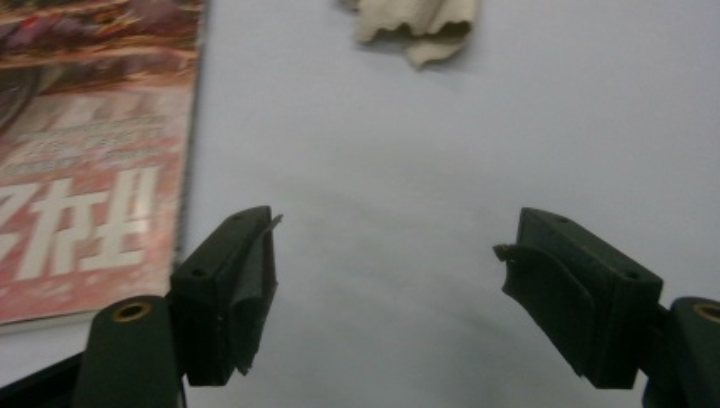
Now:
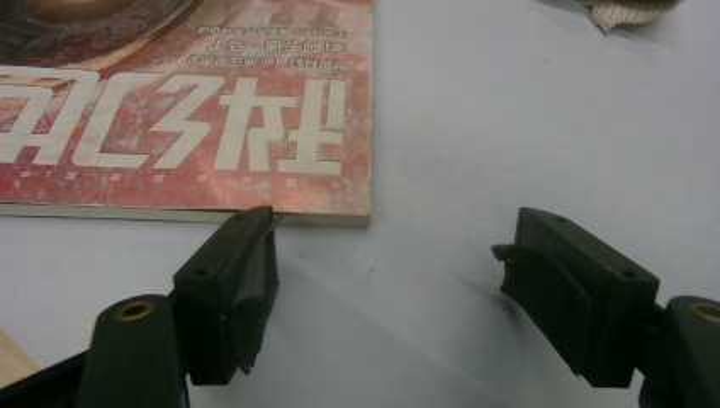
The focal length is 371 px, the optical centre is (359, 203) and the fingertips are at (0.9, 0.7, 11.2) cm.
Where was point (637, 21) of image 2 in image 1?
[441, 56]
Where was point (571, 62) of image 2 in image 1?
[386, 104]
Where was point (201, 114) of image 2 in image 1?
[11, 225]
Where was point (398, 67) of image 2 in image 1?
[218, 139]
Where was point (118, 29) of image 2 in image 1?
out of view
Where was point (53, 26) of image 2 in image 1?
out of view
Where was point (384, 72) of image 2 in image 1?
[205, 147]
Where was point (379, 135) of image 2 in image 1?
[193, 213]
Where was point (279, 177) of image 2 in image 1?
[80, 277]
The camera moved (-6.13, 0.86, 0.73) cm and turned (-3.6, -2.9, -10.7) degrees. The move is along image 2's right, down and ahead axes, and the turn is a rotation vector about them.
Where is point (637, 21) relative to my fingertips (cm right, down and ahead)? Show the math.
Same point in image 1: (441, 56)
Lens distortion: small
Without the rotation = (441, 56) rotated by (3.6, 2.9, 10.7) degrees = (493, 47)
Disparity in x = 493 - 637 = -144 px
Pixels from centre = 493 - 359 = 134 px
Depth = (focal length · move right - pixels from centre · move ahead) / disparity = (371 · (-6.13) - 134 · 0.73) / (-144) = (-2274.23 - 97.82) / (-144) = -2372.05 / (-144) = 16.5 cm
Right of the camera ≈ 12.5 cm
Down from the camera ≈ -8.2 cm
From the fingertips = (right, down, depth) - fingertips = (12.5, -8.2, 16.5) - (0.9, 0.7, 11.2) = (11.6, -8.9, 5.3) cm
Is that point where the fingertips would close? no
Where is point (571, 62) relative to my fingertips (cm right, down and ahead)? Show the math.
Same point in image 1: (386, 104)
Lens distortion: small
Without the rotation = (386, 104) rotated by (3.6, 2.9, 10.7) degrees = (426, 87)
Disparity in x = 426 - 571 = -145 px
Pixels from centre = 426 - 359 = 67 px
Depth = (focal length · move right - pixels from centre · move ahead) / disparity = (371 · (-6.13) - 67 · 0.73) / (-145) = (-2274.23 - 48.91) / (-145) = -2323.14 / (-145) = 16.0 cm
Right of the camera ≈ 9.3 cm
Down from the camera ≈ -6.2 cm
From the fingertips = (right, down, depth) - fingertips = (9.3, -6.2, 16.0) - (0.9, 0.7, 11.2) = (8.4, -6.9, 4.8) cm
Is that point where the fingertips would close? no
